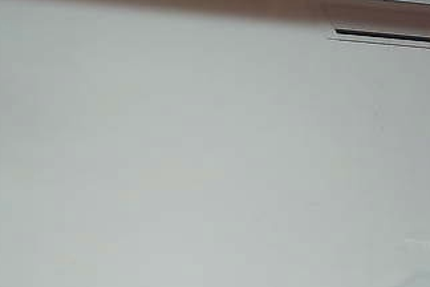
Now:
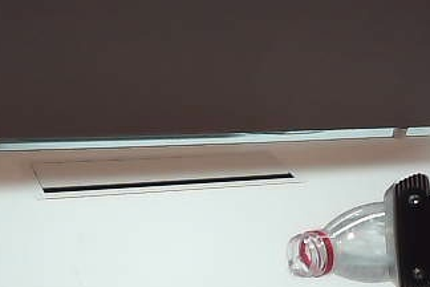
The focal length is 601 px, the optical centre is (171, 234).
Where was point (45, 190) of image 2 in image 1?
[339, 31]
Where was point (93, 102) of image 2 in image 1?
out of view
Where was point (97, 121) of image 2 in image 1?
out of view
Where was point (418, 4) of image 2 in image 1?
out of view
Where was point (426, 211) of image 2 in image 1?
moved
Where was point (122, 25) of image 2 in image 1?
out of view
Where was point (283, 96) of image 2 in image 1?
out of view
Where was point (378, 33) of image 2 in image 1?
out of view
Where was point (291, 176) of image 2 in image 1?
out of view
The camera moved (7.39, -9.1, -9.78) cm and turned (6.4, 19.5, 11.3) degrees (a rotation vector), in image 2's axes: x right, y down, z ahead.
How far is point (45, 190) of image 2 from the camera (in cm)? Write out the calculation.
Match in image 1: (339, 31)
Lens distortion: small
With the camera's turn undone = (339, 31) rotated by (-6.4, -19.5, -11.3) degrees = (95, 100)
Parallax in y = 100 - 190 = -90 px
Pixels from centre = 100 - 234 = -134 px
Depth = (focal length * move down - pixels from centre * move ahead) / parallax = (601 * (-9.1) - (-134) * (-9.78)) / (-90) = (-5469.1 - 1310.52) / (-90) = -6779.62 / (-90) = 75.3 cm
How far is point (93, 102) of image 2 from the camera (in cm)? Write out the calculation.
Match in image 1: out of view, so can't triangulate
Depth by eye ≈ 84.5 cm
